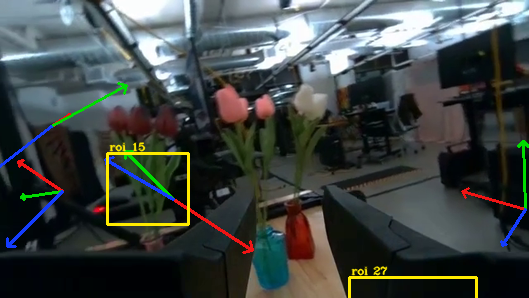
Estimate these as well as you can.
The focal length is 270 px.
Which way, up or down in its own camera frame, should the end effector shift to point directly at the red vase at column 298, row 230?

Down.

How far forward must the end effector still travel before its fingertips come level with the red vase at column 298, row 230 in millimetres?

Approximately 338 mm.

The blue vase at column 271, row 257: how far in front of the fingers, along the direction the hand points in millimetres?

Approximately 255 mm.

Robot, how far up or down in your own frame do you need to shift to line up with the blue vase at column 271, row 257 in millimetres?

263 mm down.

